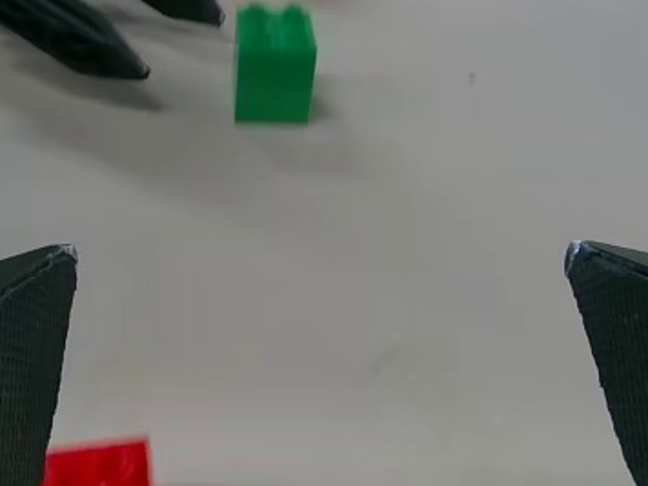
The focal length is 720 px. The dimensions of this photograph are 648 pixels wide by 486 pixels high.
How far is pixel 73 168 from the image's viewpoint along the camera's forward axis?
0.257m

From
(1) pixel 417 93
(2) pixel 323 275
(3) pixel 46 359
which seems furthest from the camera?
(1) pixel 417 93

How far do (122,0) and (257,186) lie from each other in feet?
0.490

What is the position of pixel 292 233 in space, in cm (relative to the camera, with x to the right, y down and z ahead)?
(-1.1, -0.3, 24.9)

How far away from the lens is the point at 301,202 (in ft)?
0.855

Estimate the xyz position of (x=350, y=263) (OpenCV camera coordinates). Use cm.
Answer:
(0.8, 0.6, 24.4)

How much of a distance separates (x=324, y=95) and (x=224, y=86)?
43mm

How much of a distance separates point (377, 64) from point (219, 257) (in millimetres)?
142

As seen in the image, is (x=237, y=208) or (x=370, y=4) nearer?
(x=237, y=208)

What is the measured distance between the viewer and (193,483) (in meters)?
0.184

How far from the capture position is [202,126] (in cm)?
28.3

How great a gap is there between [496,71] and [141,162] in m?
0.174

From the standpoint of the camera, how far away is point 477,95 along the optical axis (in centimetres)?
32.4

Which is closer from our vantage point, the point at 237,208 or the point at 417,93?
the point at 237,208

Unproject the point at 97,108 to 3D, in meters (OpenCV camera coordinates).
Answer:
(-0.092, -0.055, 0.283)

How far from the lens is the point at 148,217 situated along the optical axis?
0.804 ft

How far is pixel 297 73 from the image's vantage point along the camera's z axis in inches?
10.85

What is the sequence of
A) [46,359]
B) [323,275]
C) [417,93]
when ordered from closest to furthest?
1. [46,359]
2. [323,275]
3. [417,93]

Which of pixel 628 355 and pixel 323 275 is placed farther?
pixel 323 275

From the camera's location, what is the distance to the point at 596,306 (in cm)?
9.9

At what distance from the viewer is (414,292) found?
9.39 inches

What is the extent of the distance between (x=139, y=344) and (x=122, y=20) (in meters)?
0.188

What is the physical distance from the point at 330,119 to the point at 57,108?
0.367 ft
